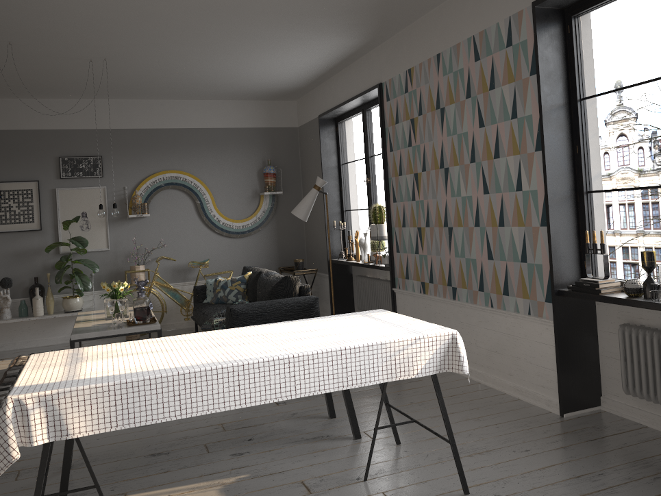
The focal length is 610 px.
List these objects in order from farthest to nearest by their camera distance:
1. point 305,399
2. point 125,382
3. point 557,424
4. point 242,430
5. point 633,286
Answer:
point 305,399 → point 242,430 → point 557,424 → point 633,286 → point 125,382

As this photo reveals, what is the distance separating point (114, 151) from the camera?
7651mm

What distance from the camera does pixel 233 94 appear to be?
7799 mm

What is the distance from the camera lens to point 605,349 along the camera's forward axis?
390cm

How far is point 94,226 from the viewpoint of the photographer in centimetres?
758

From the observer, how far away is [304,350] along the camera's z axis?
2640mm

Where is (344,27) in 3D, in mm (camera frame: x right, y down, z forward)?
(120, -1942, 5215)

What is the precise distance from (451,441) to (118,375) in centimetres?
153

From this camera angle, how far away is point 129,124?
7.70 meters

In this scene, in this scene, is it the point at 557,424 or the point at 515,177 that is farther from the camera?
the point at 515,177

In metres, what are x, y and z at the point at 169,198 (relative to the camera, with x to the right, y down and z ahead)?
(-2.10, -0.65, 7.90)

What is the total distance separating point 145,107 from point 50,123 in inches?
45.3

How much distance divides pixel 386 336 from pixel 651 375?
170cm

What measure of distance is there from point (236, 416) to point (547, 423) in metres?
2.05

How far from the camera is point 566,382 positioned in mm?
3864

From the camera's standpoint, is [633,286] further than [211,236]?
No

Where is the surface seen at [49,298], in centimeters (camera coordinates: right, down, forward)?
(-331, 59, 722)

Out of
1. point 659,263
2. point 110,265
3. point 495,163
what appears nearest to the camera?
point 495,163

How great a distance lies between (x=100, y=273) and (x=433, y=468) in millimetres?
5634

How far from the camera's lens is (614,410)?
386 cm

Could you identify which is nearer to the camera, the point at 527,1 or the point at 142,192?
the point at 527,1

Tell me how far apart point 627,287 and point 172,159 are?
6.02 meters

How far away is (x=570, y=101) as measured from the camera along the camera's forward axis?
3829 millimetres
